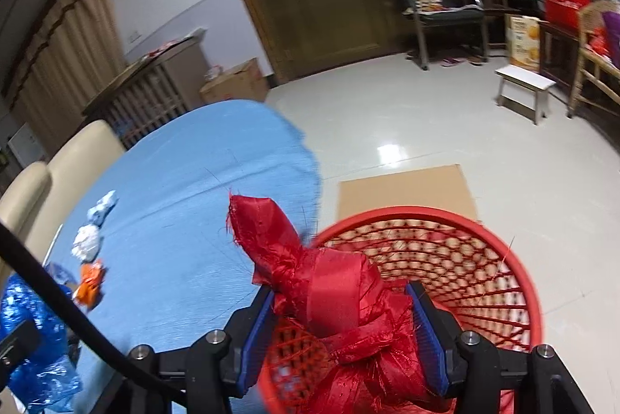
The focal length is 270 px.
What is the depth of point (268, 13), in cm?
187.2
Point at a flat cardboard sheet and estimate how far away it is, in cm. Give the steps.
Position in the image: (406, 184)
Opposite edges: (339, 192), (469, 192)
Size in pixels = 469 − 339 = 130 px
Actual size ≈ 22.6 cm
Depth = focal length × actual size / size in pixels = 270 × 22.6 / 130 = 46.9 cm
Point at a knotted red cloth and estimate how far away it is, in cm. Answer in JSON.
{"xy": [335, 298], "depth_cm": 8.9}
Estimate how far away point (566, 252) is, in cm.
66.8
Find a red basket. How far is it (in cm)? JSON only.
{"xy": [488, 254], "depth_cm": 22.1}
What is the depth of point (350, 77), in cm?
204.4
